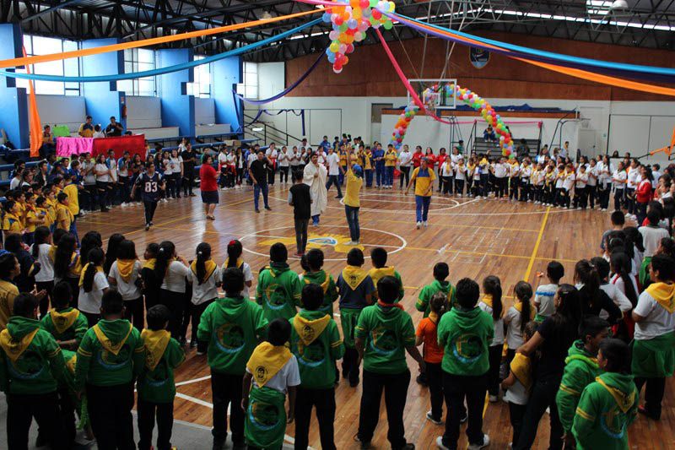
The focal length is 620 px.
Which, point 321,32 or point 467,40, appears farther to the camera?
point 321,32

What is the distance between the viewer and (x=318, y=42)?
106ft

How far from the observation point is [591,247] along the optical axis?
499 inches

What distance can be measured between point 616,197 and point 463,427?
13.5 metres

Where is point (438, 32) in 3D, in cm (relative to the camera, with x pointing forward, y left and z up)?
(924, -151, 289)

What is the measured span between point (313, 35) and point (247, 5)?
28.4ft

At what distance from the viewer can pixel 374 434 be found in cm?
538

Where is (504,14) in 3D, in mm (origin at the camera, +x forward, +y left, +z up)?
(27234, -7377, 9300)

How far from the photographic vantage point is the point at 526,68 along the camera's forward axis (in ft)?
95.2

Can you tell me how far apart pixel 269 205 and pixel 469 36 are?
10033mm

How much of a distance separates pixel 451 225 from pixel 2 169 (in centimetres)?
1241

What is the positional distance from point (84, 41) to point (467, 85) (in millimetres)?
17007

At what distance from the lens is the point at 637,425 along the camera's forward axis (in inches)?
221

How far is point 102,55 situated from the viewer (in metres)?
22.6

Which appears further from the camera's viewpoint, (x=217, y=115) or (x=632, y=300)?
(x=217, y=115)

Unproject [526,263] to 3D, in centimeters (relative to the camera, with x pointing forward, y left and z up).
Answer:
(1137, -350, -72)

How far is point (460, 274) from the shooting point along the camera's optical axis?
415 inches

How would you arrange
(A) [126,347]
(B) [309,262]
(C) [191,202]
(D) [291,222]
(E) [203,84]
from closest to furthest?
1. (A) [126,347]
2. (B) [309,262]
3. (D) [291,222]
4. (C) [191,202]
5. (E) [203,84]

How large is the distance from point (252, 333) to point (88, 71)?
69.3 ft

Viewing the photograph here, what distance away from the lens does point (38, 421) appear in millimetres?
4656

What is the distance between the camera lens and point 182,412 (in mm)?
5793

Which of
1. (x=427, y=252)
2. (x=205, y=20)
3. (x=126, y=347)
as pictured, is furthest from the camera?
(x=205, y=20)

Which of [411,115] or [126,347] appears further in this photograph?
[411,115]
